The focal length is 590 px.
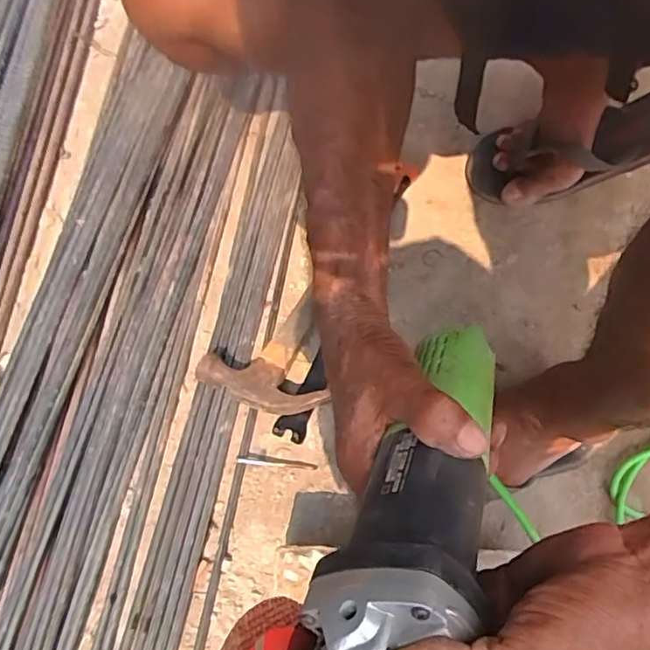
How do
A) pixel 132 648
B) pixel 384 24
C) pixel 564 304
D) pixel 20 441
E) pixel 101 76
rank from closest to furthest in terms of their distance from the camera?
pixel 384 24
pixel 132 648
pixel 20 441
pixel 564 304
pixel 101 76

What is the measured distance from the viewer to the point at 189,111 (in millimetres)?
771

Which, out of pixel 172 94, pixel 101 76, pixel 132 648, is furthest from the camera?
pixel 101 76

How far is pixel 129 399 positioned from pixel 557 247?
1.570 ft

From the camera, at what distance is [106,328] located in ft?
2.044

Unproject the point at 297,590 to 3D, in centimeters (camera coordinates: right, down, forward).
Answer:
(-2.1, 20.2, 42.0)

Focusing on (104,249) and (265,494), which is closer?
(265,494)

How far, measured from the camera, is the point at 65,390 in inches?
22.77

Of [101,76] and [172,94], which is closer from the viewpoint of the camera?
[172,94]

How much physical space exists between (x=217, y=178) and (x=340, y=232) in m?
0.395

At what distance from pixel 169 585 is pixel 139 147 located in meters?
0.501

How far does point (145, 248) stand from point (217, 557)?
352 mm

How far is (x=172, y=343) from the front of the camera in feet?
2.027

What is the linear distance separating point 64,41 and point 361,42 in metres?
0.658

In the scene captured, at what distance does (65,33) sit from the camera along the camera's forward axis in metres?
0.893

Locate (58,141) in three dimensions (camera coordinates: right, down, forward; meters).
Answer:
(-0.337, -0.224, 0.795)

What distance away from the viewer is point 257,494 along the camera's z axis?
54.1cm

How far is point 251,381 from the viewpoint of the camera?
556 millimetres

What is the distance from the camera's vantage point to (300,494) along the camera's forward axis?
0.537 metres

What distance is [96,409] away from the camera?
571 millimetres

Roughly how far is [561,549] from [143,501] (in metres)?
0.403

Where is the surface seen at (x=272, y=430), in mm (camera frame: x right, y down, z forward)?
(-52, 108, 573)
